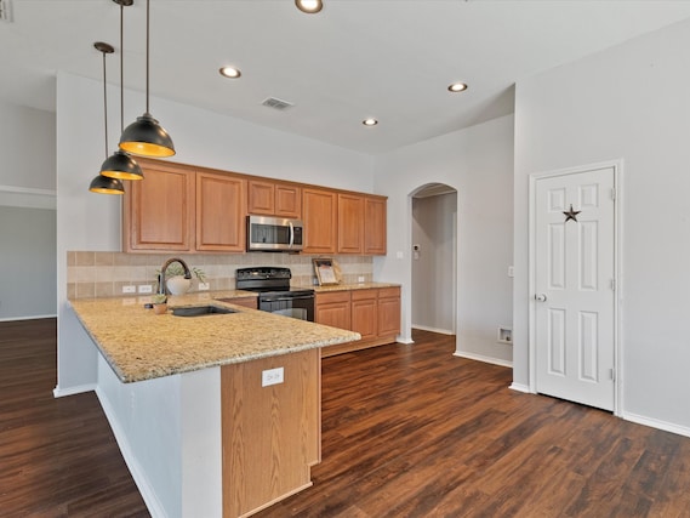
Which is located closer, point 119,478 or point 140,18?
point 119,478

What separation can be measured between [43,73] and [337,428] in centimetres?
415

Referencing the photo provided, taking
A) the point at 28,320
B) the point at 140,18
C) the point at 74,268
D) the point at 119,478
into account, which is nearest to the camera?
the point at 119,478

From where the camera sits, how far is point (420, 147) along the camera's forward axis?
211 inches

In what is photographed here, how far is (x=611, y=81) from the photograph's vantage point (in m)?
2.99

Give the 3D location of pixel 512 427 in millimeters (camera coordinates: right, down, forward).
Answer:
(1278, 1285, 2758)

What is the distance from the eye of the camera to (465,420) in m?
2.88

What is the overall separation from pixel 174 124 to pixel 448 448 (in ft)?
13.5

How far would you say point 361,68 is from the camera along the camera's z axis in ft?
10.8

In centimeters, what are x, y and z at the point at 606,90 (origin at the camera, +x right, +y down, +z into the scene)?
(219, -141, 302)

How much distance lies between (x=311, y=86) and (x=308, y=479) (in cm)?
338

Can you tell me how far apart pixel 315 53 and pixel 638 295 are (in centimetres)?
327

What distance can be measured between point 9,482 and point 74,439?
498 mm

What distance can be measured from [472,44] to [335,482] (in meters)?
3.29

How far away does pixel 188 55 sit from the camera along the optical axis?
3.07m

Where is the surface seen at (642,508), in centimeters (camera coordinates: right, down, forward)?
(154, 129, 186)

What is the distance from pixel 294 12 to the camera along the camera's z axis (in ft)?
8.29

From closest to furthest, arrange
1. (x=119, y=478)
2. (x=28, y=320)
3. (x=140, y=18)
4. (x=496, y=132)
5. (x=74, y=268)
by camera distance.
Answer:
1. (x=119, y=478)
2. (x=140, y=18)
3. (x=74, y=268)
4. (x=496, y=132)
5. (x=28, y=320)

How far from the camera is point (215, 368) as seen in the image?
1588 millimetres

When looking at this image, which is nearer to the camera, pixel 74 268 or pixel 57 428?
pixel 57 428

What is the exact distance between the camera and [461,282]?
482 centimetres

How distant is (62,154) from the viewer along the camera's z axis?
3.46 meters
